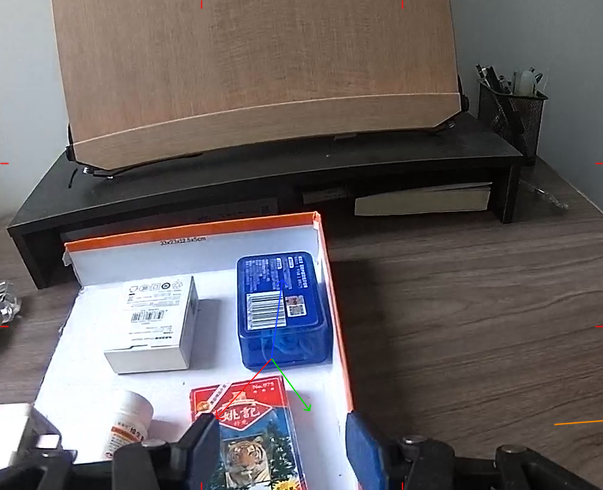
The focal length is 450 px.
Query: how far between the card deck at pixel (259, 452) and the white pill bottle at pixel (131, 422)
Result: 7.8cm
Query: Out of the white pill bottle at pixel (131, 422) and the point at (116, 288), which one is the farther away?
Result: The point at (116, 288)
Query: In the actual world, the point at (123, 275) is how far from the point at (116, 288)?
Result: 1.4cm
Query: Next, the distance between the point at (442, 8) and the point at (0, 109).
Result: 55.4cm
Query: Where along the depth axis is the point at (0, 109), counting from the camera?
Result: 50.2cm
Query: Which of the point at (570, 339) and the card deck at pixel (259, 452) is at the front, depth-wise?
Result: The card deck at pixel (259, 452)
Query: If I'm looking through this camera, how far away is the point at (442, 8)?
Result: 40.4cm
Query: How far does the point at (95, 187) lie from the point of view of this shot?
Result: 41.0cm
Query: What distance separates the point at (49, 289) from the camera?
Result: 40.6cm
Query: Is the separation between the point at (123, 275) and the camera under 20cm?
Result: No
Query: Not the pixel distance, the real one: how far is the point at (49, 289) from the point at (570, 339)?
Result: 47.4cm
